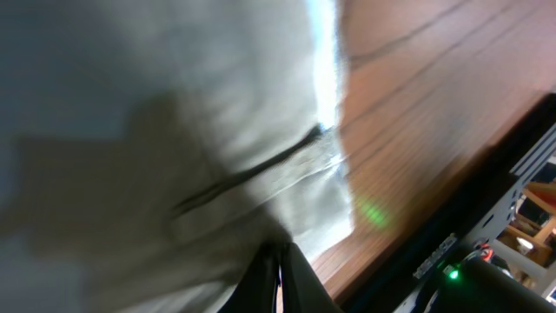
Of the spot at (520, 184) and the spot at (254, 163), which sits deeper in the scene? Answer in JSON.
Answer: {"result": "spot at (520, 184)"}
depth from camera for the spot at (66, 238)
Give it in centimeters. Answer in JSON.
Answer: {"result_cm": 7}
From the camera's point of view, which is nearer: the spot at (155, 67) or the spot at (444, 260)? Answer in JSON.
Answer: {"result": "spot at (155, 67)"}
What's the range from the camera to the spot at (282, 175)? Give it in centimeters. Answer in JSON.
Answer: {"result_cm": 10}
